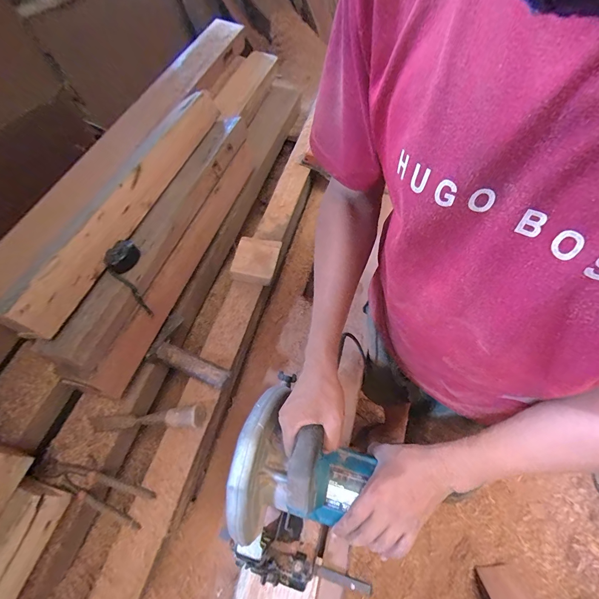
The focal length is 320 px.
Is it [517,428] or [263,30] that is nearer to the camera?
[517,428]

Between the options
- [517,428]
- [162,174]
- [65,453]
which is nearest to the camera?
[517,428]

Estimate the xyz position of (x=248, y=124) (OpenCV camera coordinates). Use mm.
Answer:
(-185, -636, 1175)

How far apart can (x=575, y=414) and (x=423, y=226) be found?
0.23 meters

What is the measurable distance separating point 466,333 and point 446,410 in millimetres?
273

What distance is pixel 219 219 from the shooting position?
0.87m

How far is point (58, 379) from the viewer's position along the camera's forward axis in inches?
24.82

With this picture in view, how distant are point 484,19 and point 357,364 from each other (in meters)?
0.60

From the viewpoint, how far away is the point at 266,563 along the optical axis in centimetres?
45.0

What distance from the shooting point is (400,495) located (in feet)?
1.23

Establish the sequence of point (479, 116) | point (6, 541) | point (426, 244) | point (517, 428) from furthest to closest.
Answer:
1. point (6, 541)
2. point (517, 428)
3. point (426, 244)
4. point (479, 116)

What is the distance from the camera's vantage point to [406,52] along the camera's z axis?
0.690 feet

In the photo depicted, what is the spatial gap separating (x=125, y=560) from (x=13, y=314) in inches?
16.78

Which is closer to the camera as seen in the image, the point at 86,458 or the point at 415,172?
the point at 415,172

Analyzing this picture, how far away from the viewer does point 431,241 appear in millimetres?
254

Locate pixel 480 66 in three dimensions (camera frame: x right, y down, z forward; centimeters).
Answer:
(9.3, -12.0, 16.6)

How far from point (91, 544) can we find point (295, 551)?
43.8cm

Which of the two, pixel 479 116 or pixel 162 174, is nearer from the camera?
pixel 479 116

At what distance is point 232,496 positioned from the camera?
15.61 inches

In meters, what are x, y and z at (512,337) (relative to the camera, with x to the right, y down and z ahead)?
(0.169, 0.030, 0.257)

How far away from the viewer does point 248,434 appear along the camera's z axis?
0.41 meters

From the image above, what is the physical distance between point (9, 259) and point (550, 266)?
3.098ft

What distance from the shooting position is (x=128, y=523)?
0.53 m
